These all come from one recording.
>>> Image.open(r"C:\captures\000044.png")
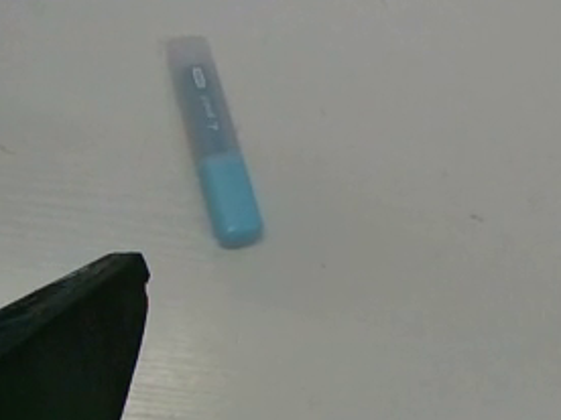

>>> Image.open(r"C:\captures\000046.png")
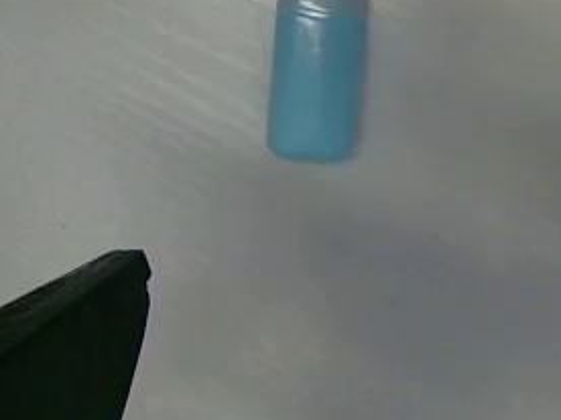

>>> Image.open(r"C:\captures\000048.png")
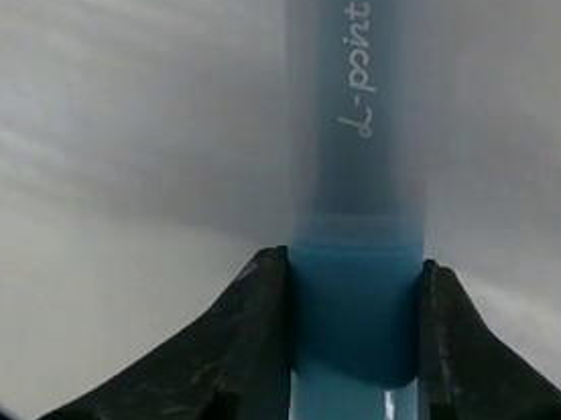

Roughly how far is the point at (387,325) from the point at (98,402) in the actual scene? I get 0.063 metres.
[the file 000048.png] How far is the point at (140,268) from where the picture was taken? It's roughly 0.166 metres from the lens.
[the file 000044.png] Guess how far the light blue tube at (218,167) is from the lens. Around 0.416 metres.
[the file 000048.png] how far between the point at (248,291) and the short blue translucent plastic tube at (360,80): About 0.037 metres.
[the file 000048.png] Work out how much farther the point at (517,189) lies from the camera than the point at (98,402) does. That's about 0.074 metres.
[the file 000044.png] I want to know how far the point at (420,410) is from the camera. I'd say 0.407 metres.
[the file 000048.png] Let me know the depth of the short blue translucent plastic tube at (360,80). Roughly 0.122 metres from the viewpoint.
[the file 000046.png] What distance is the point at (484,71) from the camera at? That's 0.232 metres.
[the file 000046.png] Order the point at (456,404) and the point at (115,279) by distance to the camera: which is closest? The closer one is the point at (115,279).
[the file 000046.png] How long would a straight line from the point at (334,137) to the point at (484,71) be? ~0.050 metres
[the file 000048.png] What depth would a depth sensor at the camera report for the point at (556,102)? 0.150 metres from the camera.
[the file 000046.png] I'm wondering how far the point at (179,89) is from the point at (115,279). It comes to 0.116 metres.
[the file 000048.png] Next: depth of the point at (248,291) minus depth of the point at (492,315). My estimate is -0.044 metres.
